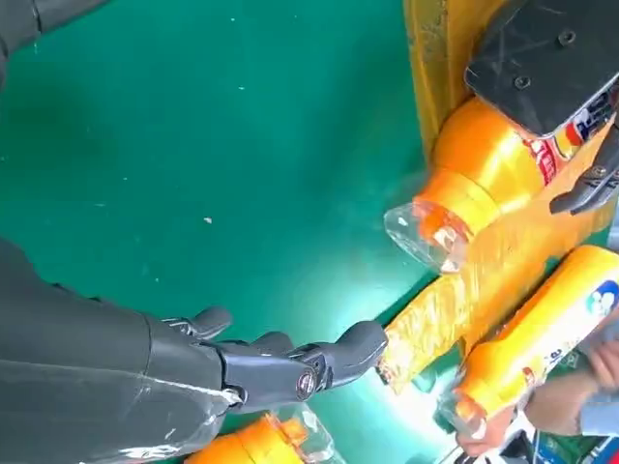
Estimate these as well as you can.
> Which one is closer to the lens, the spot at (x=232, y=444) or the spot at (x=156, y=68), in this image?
The spot at (x=156, y=68)
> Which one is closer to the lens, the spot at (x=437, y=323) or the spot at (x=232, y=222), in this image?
The spot at (x=232, y=222)
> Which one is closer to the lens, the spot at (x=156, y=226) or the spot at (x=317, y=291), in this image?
The spot at (x=156, y=226)
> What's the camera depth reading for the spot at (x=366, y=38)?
Approx. 24.2 centimeters
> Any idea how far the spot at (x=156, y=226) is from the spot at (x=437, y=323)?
Approx. 32.6 centimeters
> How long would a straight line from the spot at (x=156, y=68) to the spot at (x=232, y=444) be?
Approx. 27.1 centimeters
